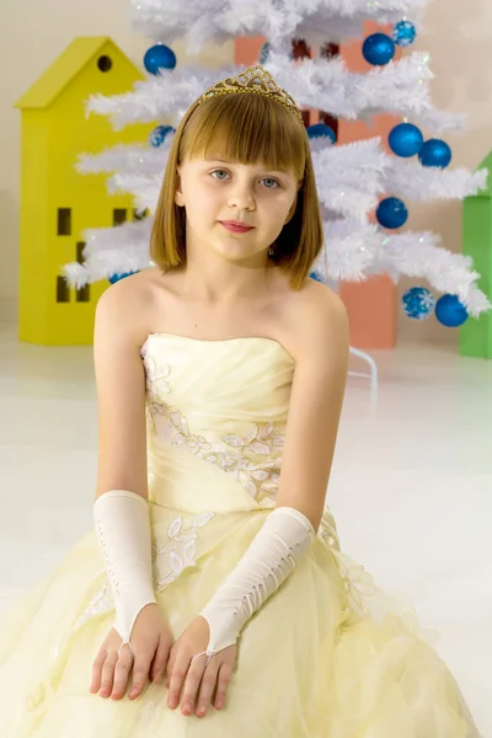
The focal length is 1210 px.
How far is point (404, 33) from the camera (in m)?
3.463
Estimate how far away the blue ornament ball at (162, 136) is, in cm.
353.1
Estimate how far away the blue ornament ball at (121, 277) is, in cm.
359.8
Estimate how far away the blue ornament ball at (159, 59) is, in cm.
357.0
